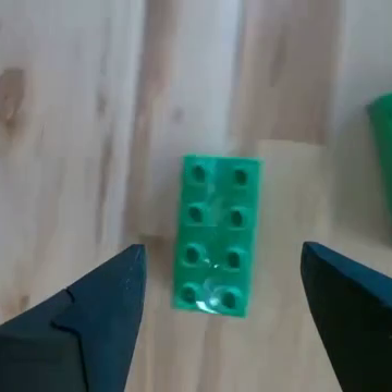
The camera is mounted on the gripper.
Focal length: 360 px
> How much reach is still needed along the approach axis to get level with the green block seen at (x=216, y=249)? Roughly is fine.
About 3 centimeters.
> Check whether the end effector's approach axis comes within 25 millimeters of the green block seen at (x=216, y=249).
Yes.
